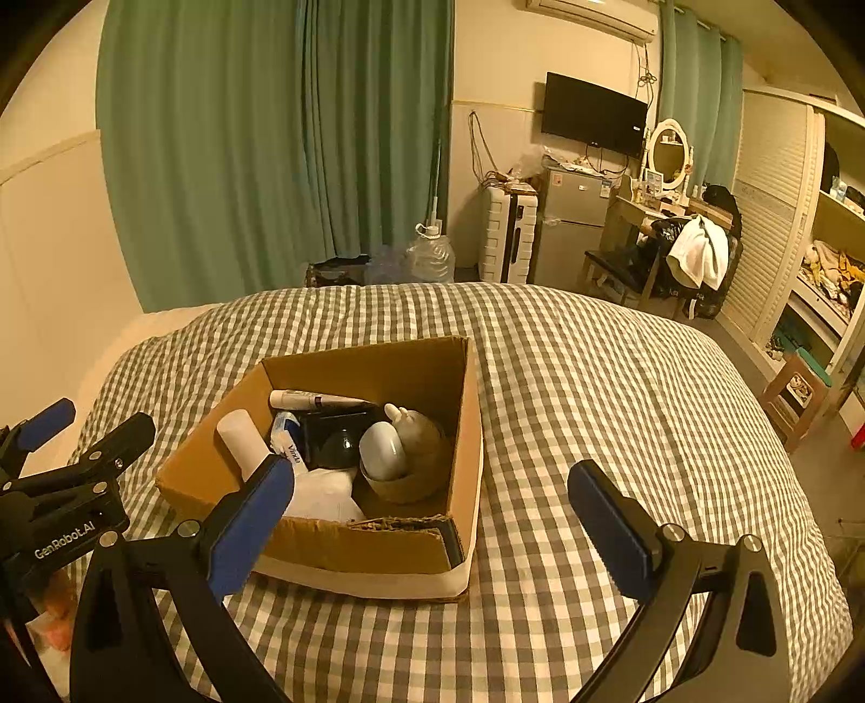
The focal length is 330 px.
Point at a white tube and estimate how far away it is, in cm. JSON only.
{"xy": [235, 428], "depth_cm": 24.5}
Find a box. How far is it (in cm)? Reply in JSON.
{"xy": [416, 550], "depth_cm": 14.7}
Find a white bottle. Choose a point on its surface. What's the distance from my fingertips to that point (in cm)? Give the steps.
Where the fingertips would meet: pixel (434, 455), depth ~ 12.9 cm
White bottle: pixel (431, 254), depth ~ 157.7 cm
Forward = object depth - fingertip depth = 157.7 - 12.9 = 144.8 cm
Right of the fingertips ~ -0.5 cm
Down from the fingertips ~ -57.1 cm
Distance = sqrt(forward**2 + right**2 + down**2) = sqrt(144.8**2 + (-0.5)**2 + (-57.1)**2) = 155.7 cm
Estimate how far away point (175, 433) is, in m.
0.288
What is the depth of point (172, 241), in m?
0.803
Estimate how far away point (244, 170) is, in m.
1.129
